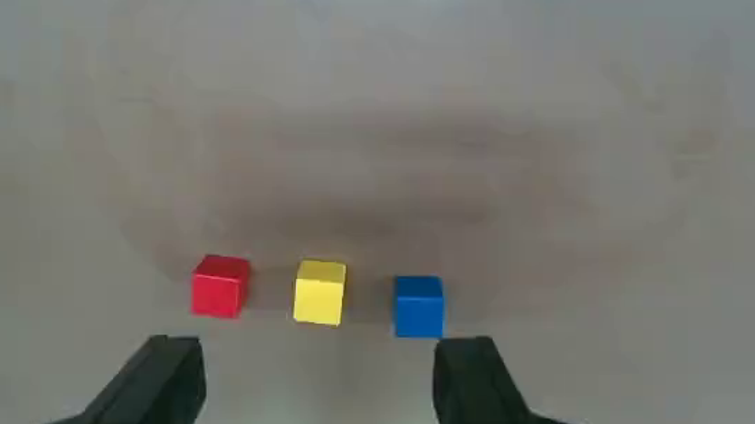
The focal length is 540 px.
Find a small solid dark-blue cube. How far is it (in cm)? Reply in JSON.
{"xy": [419, 292], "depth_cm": 56.8}
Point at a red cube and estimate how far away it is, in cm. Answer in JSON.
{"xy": [221, 278], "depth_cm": 55.3}
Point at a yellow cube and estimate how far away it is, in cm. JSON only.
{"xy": [320, 278], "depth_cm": 56.1}
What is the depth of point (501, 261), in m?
0.593
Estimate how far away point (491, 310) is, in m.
0.610
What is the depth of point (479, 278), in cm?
59.9
